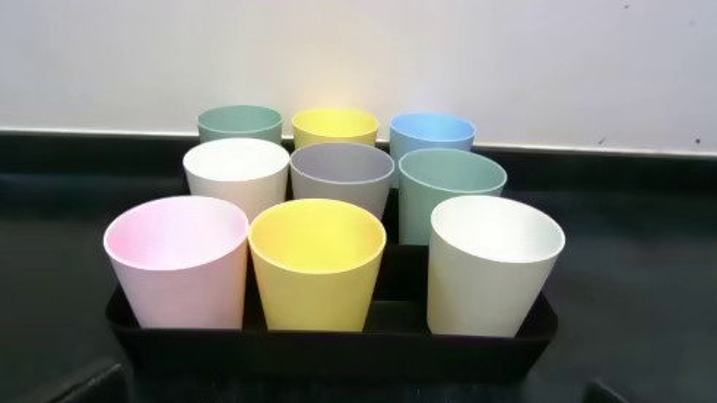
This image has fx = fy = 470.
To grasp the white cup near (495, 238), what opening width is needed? 6.3 cm.
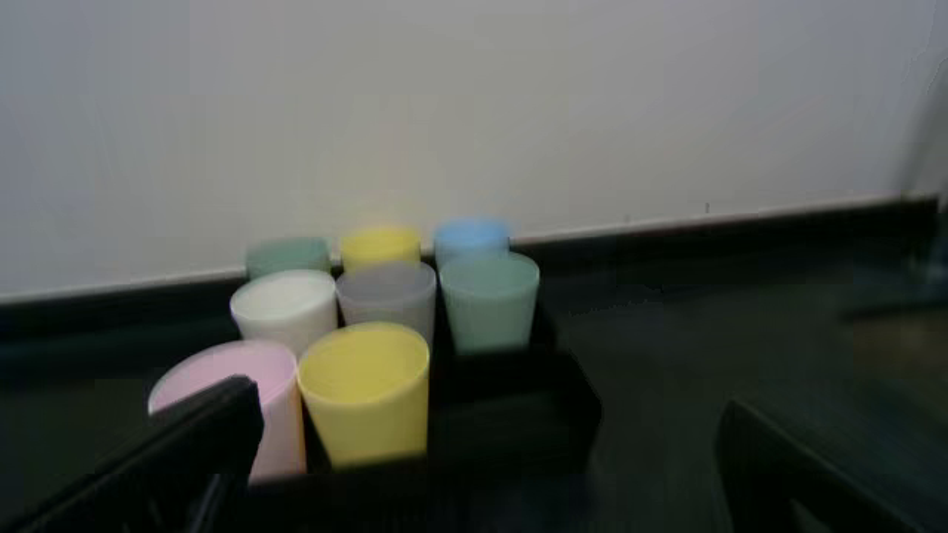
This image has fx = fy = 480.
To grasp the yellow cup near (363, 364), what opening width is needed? 6.6 cm.
